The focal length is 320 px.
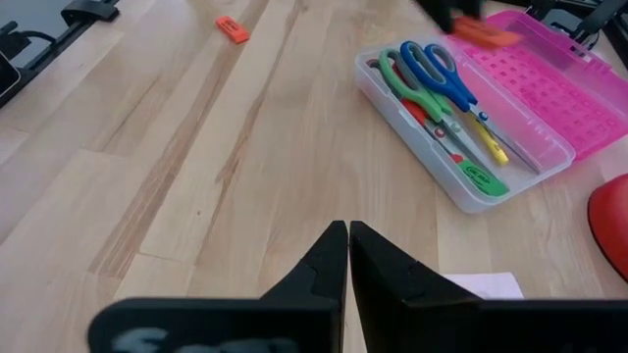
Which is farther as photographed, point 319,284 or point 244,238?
point 244,238

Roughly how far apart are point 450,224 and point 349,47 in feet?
0.858

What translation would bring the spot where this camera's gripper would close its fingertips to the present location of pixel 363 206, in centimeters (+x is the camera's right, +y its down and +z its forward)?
(3.2, 0.6, 17.4)

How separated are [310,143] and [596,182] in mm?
303

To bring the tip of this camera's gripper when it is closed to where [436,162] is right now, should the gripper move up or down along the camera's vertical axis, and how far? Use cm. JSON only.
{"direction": "up", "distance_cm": 3.3}

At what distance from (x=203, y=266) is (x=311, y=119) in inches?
7.07

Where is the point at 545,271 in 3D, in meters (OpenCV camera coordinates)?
(0.195, 0.079, 0.267)

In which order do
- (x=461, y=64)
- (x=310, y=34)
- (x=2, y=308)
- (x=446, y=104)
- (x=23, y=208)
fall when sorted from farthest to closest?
(x=310, y=34), (x=461, y=64), (x=446, y=104), (x=23, y=208), (x=2, y=308)

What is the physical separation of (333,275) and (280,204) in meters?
0.209

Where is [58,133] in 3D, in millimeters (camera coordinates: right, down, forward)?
(-235, -41, 288)

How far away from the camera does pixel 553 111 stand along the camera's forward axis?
366 mm

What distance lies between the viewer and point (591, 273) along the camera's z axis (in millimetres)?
272

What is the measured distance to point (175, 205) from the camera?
0.262m

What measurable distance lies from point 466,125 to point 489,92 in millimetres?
44

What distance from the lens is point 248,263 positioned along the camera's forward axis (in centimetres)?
24.2

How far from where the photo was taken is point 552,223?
296mm

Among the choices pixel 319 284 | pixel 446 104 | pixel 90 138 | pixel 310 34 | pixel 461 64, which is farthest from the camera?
pixel 310 34

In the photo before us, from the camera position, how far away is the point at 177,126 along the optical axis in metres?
0.309

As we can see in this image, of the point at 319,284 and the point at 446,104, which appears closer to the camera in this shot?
the point at 319,284

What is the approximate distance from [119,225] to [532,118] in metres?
0.396

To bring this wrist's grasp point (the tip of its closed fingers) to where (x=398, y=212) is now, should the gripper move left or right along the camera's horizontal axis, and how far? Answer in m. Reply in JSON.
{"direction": "right", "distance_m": 0.064}

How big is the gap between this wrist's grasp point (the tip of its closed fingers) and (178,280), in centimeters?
17.2

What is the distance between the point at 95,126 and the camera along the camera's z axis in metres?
0.297

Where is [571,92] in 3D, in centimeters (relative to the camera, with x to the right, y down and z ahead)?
(31.3, -10.5, 38.5)

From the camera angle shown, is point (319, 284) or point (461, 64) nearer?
point (319, 284)

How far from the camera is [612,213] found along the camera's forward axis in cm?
28.4

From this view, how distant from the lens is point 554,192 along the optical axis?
0.318 meters
